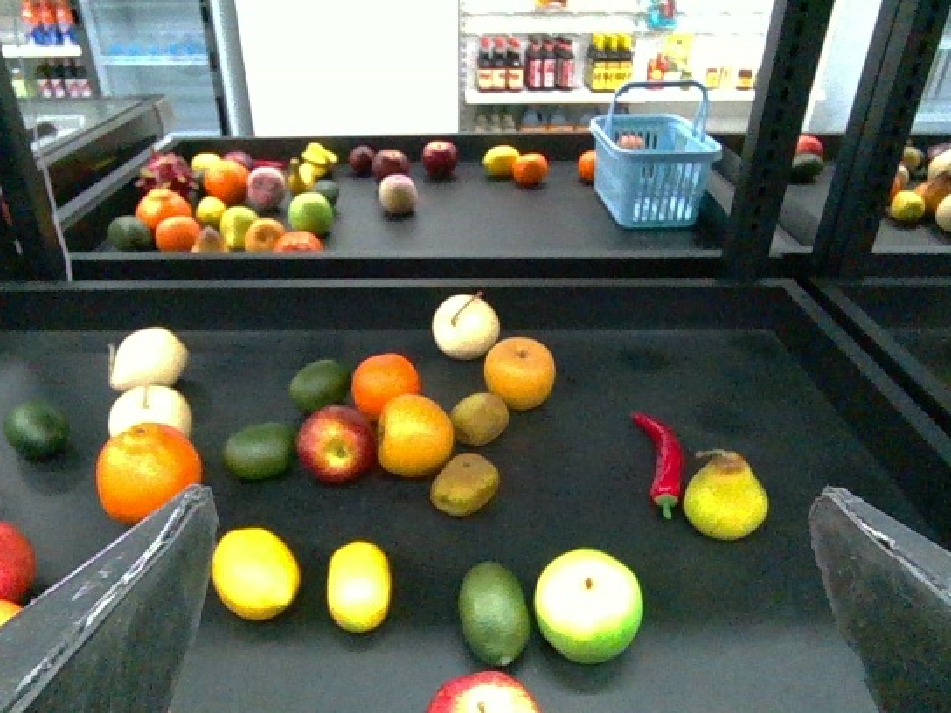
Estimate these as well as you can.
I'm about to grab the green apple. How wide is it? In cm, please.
Roughly 8.5 cm
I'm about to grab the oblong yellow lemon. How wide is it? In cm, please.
Roughly 5.4 cm
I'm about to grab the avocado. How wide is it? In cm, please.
Roughly 5.4 cm
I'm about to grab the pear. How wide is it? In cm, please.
Roughly 7.8 cm
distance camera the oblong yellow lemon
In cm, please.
Roughly 56.0 cm
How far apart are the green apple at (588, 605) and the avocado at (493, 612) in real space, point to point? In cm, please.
Roughly 7.3 cm
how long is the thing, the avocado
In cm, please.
Roughly 8.1 cm
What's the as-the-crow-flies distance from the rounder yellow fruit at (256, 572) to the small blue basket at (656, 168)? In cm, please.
Roughly 115.7 cm
